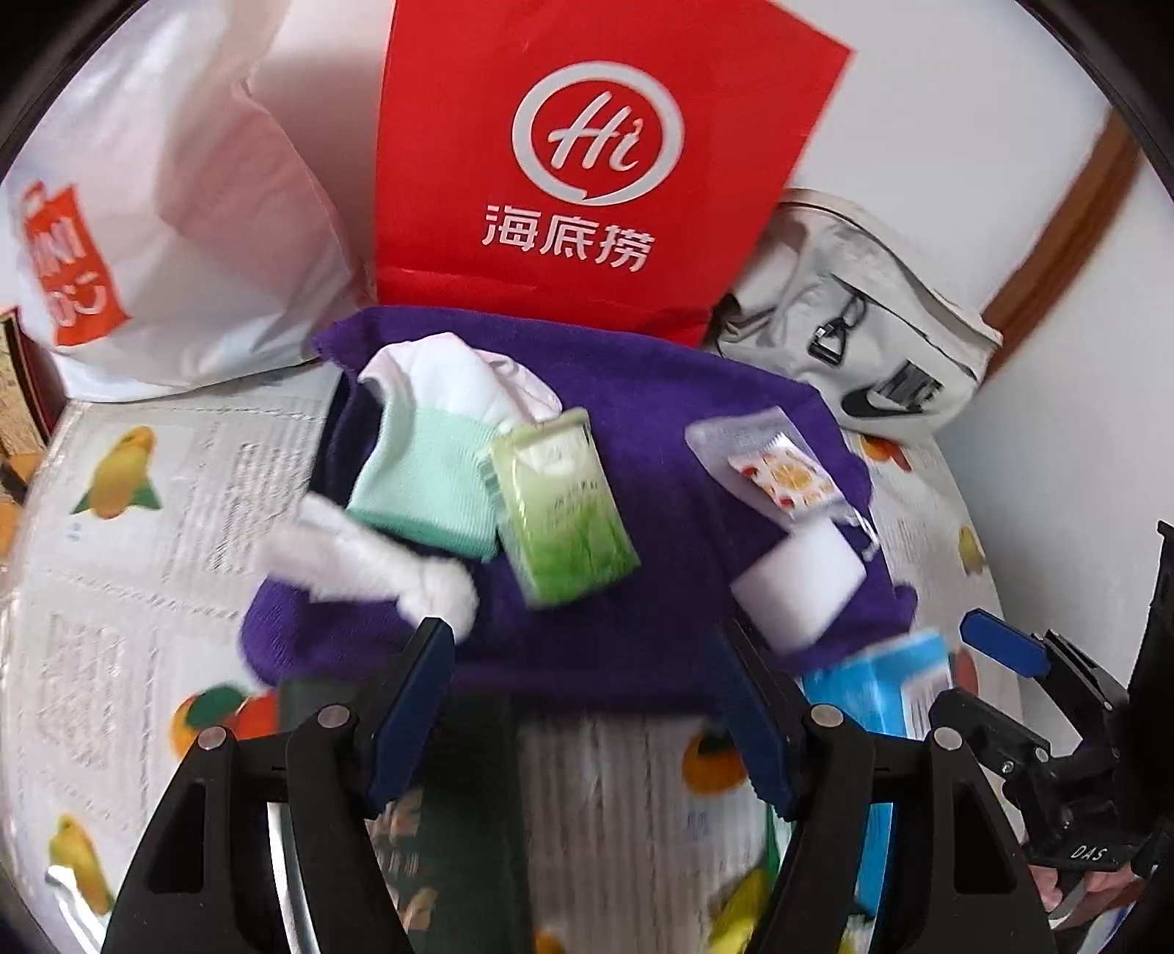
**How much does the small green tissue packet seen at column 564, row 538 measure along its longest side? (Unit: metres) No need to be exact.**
around 0.08 metres

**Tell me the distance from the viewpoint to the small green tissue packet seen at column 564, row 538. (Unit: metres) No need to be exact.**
around 0.19 metres

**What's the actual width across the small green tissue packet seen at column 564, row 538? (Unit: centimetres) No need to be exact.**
around 5 centimetres

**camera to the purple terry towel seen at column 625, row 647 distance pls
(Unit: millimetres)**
around 206 millimetres

